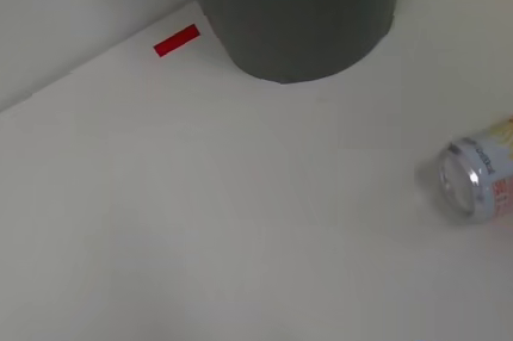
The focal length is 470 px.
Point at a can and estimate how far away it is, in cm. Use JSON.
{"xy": [488, 181], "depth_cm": 26.8}
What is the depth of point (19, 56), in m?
0.440
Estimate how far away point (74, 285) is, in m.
0.371
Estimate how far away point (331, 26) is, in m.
0.339
